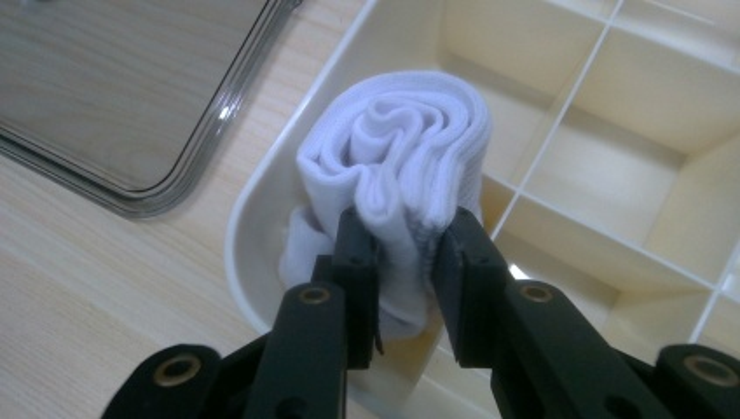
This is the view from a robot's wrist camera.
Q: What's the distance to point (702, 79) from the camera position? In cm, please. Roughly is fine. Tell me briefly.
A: Looking through the camera, point (702, 79) is about 13 cm away.
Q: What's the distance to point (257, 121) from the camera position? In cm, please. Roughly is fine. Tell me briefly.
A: Looking through the camera, point (257, 121) is about 19 cm away.
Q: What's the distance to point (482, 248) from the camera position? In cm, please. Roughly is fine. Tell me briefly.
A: Looking through the camera, point (482, 248) is about 8 cm away.
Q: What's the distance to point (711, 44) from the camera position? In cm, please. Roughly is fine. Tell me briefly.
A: Looking through the camera, point (711, 44) is about 17 cm away.
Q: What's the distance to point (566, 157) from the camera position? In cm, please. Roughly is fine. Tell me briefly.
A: Looking through the camera, point (566, 157) is about 17 cm away.
